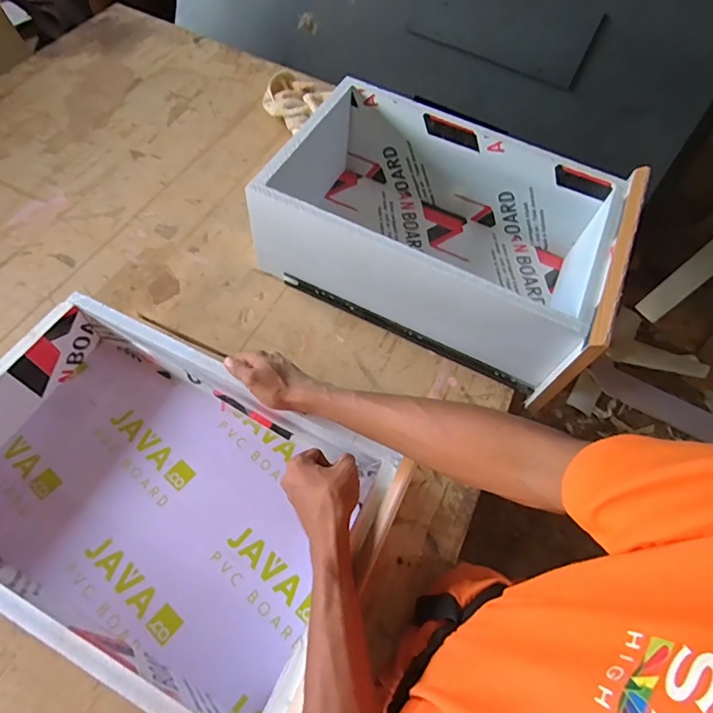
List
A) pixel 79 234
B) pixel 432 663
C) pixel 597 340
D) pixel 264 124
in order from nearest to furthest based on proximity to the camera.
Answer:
pixel 432 663, pixel 597 340, pixel 79 234, pixel 264 124

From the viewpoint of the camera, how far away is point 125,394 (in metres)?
0.67

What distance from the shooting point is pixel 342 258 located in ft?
2.28

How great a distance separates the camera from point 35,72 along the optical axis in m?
1.04

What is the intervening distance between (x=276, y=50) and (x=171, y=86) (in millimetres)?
845

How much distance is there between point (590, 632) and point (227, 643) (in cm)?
41.3

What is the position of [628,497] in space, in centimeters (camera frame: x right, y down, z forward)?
(15.6, 8.1, 26.6)

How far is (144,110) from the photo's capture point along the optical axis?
101.3cm

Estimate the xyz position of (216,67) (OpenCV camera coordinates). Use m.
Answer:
(-0.341, -0.703, 1.130)

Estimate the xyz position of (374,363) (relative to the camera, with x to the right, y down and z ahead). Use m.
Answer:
(0.029, 0.011, 0.739)

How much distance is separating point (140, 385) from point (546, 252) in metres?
0.75

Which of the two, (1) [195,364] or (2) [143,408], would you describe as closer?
(1) [195,364]

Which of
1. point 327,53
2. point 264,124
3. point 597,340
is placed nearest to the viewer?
point 597,340

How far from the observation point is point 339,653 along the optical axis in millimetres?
378

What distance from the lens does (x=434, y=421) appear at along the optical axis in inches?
16.55

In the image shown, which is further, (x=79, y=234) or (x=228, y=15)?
(x=228, y=15)

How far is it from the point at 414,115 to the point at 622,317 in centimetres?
145.8

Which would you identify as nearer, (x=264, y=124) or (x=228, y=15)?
(x=264, y=124)

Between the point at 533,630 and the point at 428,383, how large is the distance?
0.44 metres

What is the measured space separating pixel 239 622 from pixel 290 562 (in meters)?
0.08

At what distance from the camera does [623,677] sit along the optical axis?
0.21 m

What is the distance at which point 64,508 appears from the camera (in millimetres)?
588

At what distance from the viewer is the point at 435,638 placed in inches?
17.40
